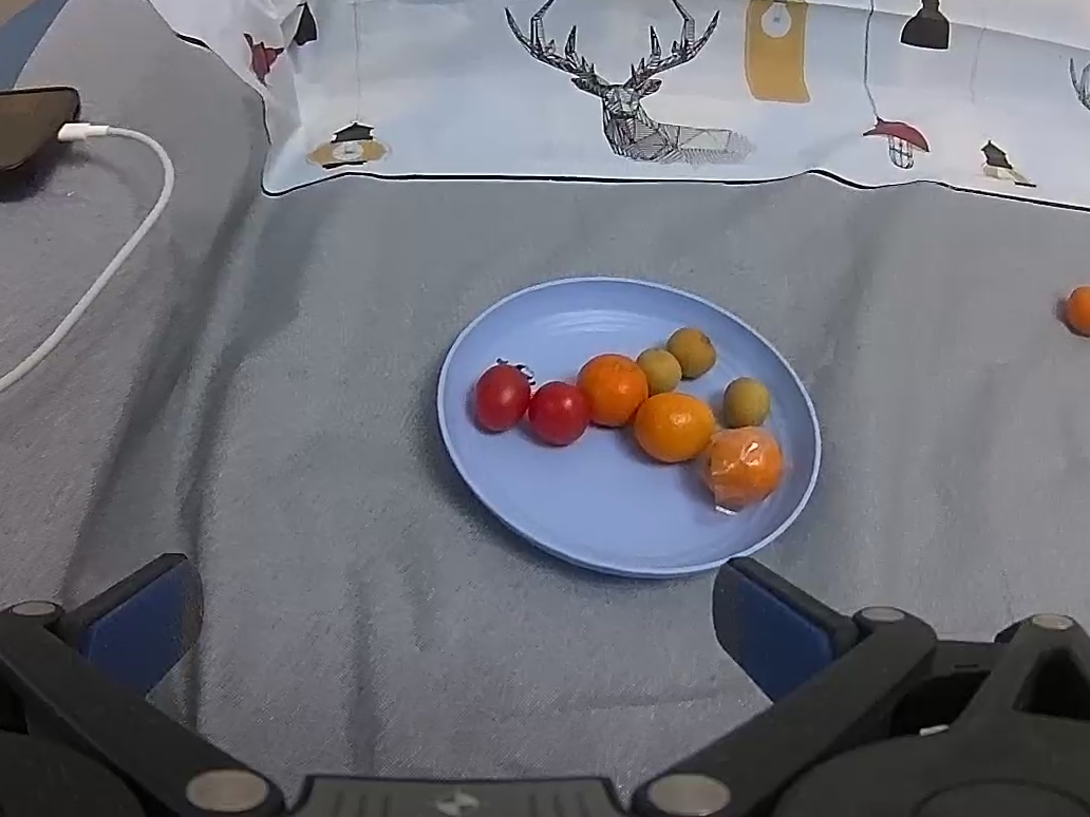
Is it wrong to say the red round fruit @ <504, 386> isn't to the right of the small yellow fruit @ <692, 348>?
no
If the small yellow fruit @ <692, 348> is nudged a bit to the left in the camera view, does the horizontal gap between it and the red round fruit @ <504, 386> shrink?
yes
